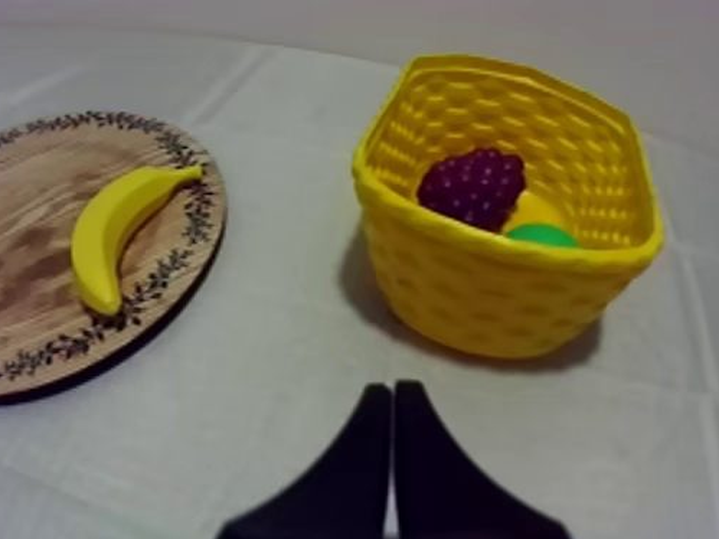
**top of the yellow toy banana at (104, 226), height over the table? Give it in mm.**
36

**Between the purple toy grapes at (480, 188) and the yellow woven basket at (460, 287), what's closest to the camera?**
yellow woven basket

